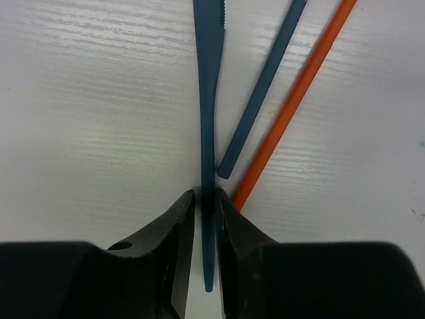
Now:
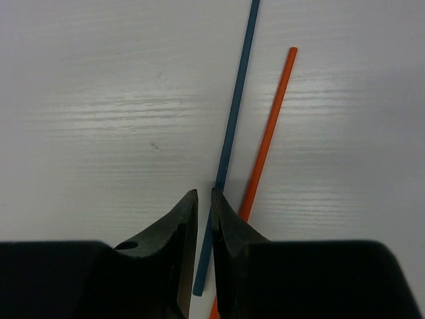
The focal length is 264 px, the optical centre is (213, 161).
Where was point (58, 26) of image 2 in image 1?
out of view
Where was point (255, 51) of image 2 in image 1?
out of view
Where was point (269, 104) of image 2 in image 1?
out of view
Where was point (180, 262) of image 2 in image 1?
on the gripper
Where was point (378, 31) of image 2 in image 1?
out of view
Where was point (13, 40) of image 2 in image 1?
out of view
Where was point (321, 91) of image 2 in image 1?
out of view
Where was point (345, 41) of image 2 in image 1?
out of view
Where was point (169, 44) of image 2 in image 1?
out of view
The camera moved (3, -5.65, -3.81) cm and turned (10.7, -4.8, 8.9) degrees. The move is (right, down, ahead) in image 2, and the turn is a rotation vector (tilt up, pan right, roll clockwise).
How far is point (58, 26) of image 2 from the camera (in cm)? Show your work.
Same point in image 1: out of view, so can't triangulate
Estimated depth ≈ 15.6 cm
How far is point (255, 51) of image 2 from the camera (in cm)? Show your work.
Same point in image 1: out of view, so can't triangulate
Estimated depth ≈ 15.1 cm
